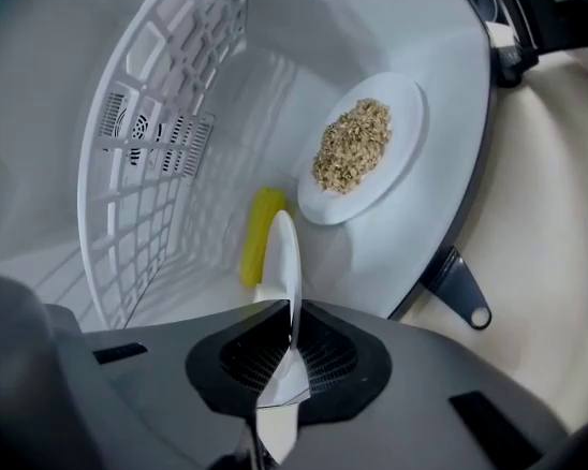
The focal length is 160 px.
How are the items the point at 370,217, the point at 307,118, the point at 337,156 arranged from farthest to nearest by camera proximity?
the point at 307,118 > the point at 337,156 > the point at 370,217

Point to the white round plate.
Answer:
(283, 258)

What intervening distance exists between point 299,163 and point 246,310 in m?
0.197

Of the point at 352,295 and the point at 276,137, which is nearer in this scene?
the point at 352,295

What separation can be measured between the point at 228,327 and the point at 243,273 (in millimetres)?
193

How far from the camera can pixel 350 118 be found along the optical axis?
0.117 meters

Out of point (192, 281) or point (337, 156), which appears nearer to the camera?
point (337, 156)

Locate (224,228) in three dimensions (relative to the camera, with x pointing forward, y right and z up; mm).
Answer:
(241, -108, 10)

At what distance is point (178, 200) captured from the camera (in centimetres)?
20.4

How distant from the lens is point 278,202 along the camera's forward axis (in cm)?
20.6

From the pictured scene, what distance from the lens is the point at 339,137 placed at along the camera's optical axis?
0.123 m

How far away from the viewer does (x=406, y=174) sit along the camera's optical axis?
7.9 centimetres

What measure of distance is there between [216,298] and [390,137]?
26.9cm

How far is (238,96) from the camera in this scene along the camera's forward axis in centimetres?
16.6

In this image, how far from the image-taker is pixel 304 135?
204mm

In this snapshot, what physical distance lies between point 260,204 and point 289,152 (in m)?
0.085

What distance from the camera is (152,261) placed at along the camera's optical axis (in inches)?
8.00

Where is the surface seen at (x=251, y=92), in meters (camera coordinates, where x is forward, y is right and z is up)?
(0.168, -0.057, 0.190)
